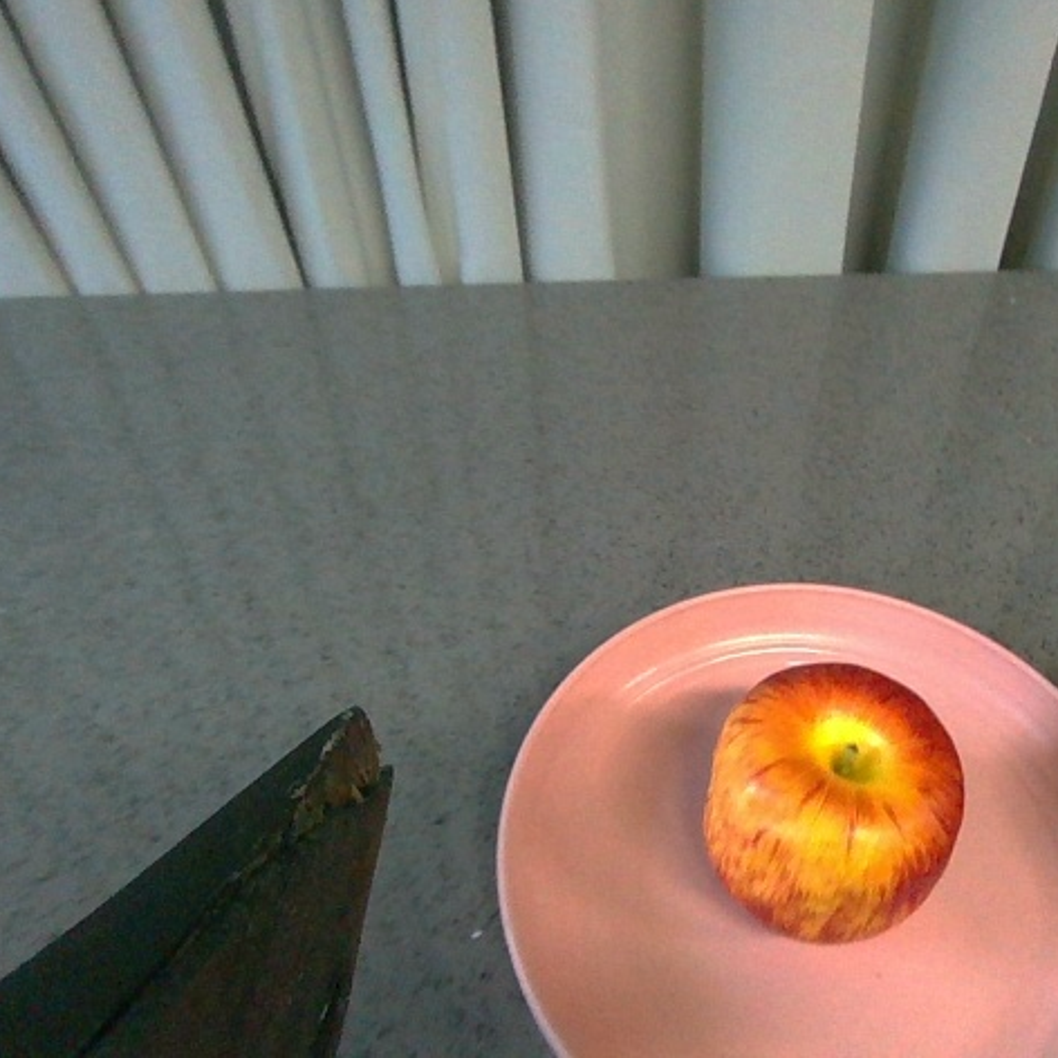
Would the apple survive a crop that discards the left half of the image? -> yes
Could the gripper sweep through the whole left half of the photo and hit the apple? -> no
